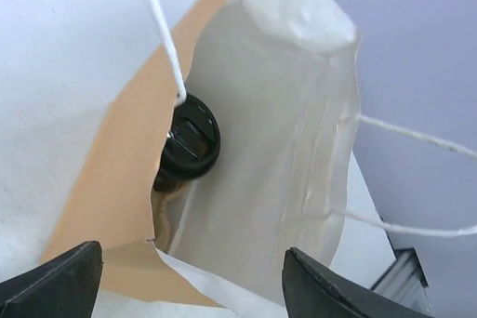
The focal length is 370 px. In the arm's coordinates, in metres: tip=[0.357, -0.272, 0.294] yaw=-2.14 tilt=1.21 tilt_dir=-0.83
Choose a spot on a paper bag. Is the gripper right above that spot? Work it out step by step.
Paper bag: at (273, 71)
Where the gripper would land: (48, 279)
Error right in the image ≈ 0.125 m
Error up in the image ≈ 0.174 m
Image right, in the arm's axes = (cos(yaw), sin(yaw)) = (cos(-2.14), sin(-2.14)) = (-0.539, -0.842)
Image up, in the arm's axes = (-sin(yaw), cos(yaw)) = (0.842, -0.539)
Move = error right × image right + error up × image up = 0.125 × (-0.539, -0.842) + 0.174 × (0.842, -0.539) = (0.079, -0.199) m
Target = tip + move = (0.357, -0.272) + (0.079, -0.199) = (0.436, -0.471) m
Length of the move = √(0.079² + (-0.199)²) = 0.214 m
Lined up (within 0.02 m)? 0.214 ≥ 0.02, so no
